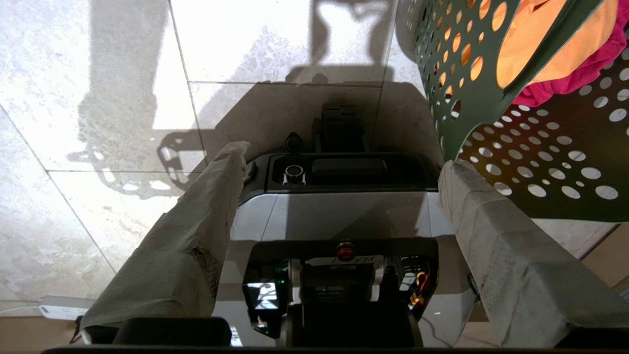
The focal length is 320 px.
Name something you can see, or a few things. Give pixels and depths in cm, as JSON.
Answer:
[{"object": "floor", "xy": [99, 73], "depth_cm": 53.0}]

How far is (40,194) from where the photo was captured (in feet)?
2.364

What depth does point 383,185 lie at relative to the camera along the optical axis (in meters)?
0.387

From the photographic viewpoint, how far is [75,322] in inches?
41.43

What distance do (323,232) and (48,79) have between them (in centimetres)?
53.6

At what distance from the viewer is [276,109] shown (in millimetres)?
591

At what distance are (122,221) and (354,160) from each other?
2.181ft

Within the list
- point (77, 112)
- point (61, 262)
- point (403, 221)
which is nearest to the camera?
point (403, 221)

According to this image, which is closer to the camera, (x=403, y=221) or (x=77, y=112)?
(x=403, y=221)

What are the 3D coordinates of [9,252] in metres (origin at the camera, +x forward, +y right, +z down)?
(0.855, -0.826, 0.196)

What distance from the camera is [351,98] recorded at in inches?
23.11

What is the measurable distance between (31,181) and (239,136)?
1.596 ft

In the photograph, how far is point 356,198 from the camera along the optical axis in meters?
0.392

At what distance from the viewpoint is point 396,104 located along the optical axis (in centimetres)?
60.2

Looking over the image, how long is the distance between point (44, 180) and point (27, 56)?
0.298 metres

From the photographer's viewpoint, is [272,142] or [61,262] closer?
[272,142]

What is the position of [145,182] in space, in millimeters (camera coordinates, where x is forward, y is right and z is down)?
(703, -373, 4)

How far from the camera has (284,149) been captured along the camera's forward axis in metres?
0.647
